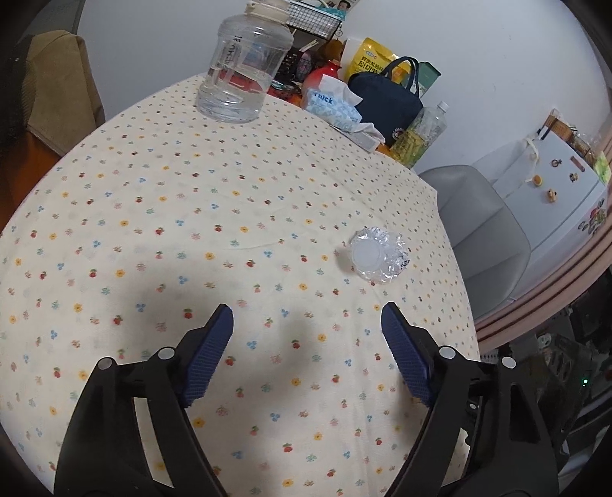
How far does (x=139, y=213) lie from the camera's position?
17.7 cm

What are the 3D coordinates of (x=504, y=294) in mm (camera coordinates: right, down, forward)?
(548, 137, 466)

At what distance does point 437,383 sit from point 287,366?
129 mm

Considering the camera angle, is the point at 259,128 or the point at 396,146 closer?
the point at 259,128

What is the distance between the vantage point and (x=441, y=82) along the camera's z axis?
70.9 cm

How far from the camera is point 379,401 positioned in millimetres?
176

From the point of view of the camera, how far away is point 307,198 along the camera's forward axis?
0.299m

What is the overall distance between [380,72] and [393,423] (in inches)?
31.72

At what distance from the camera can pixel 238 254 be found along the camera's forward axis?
20.6cm

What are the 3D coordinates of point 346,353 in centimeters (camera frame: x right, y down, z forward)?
(3.6, 9.8, 19.5)

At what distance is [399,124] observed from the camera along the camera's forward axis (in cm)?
58.7

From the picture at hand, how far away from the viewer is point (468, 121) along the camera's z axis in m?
0.814

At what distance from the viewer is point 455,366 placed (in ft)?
0.202

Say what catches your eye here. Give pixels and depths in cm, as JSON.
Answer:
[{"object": "crushed plastic bottle", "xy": [377, 254], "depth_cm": 23.8}]

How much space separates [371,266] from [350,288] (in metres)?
0.032

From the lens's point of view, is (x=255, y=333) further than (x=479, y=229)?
No

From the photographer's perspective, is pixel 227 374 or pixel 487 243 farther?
pixel 487 243

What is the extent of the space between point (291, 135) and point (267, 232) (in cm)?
24.2
